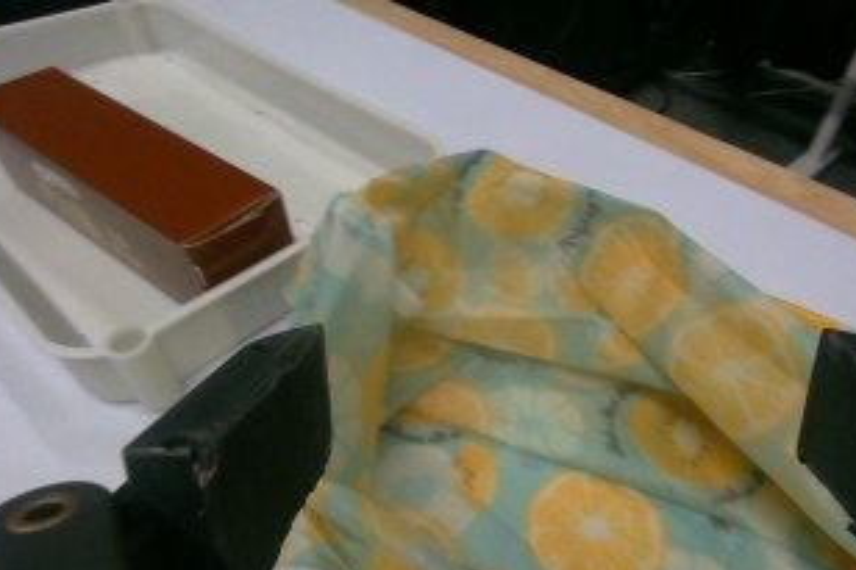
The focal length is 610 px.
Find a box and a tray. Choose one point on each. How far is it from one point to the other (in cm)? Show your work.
Box: pixel (187, 218), depth ~ 24.4 cm
Tray: pixel (132, 340), depth ~ 23.0 cm
Difference across the image ~ 5.1 cm
Depth difference = 24.4 - 23.0 = 1.4 cm
Distance = sqrt(difference across the image**2 + depth difference**2) = sqrt(5.1**2 + 1.4**2) = 5.3 cm
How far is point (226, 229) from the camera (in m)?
0.24
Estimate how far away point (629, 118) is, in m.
0.48
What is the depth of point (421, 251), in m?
0.27
